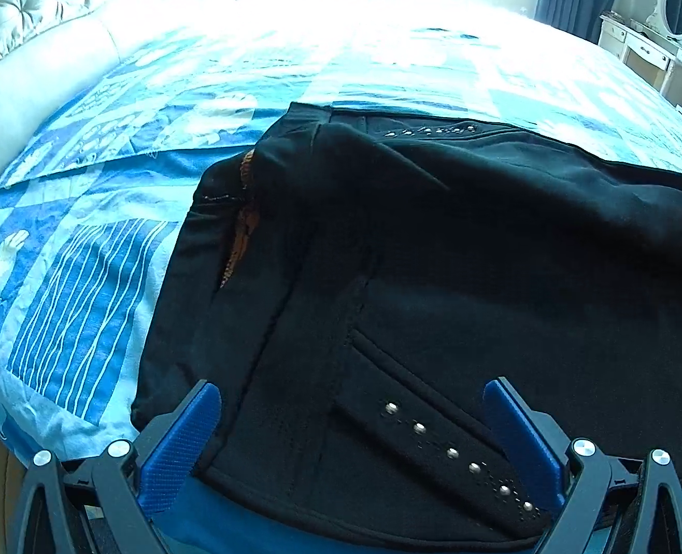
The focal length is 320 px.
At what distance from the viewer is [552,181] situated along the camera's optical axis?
0.166m

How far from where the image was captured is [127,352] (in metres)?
0.162

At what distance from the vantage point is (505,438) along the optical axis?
3.37 inches

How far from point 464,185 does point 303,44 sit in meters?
0.505

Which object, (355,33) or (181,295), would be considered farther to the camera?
(355,33)

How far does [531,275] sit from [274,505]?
17.5 centimetres

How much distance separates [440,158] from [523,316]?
101mm

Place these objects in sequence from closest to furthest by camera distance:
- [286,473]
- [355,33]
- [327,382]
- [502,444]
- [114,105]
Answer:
[502,444] → [286,473] → [327,382] → [114,105] → [355,33]

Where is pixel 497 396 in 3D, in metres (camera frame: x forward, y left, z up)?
(0.095, -0.054, -0.041)

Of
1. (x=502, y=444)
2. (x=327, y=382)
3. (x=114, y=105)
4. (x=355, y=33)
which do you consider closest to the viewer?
(x=502, y=444)

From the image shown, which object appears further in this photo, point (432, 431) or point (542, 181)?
point (542, 181)

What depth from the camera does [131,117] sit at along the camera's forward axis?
36.8cm

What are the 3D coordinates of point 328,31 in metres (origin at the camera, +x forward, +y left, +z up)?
(0.529, 0.032, 0.519)

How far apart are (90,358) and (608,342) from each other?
0.323 meters

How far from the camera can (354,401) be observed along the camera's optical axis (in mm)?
130

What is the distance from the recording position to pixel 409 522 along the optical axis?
9.9 cm

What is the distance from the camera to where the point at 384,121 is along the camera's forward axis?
10.43 inches

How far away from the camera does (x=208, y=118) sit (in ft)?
1.043

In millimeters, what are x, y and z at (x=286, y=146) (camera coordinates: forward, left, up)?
(184, 34, 81)

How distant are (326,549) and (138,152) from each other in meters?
0.402

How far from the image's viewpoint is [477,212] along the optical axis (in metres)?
0.171

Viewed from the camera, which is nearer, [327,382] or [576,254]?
[327,382]

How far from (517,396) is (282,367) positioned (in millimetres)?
100
